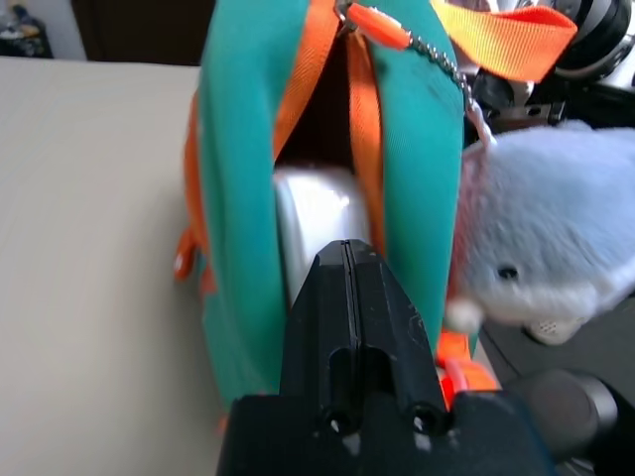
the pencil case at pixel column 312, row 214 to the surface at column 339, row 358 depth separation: 1.6 in
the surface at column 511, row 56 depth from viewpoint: 6.0 in
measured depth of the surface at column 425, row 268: 4.6 in
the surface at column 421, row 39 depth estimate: 4.5 in
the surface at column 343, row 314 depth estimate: 3.4 in
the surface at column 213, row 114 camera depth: 4.6 in
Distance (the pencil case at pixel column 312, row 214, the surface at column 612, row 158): 3.7 in
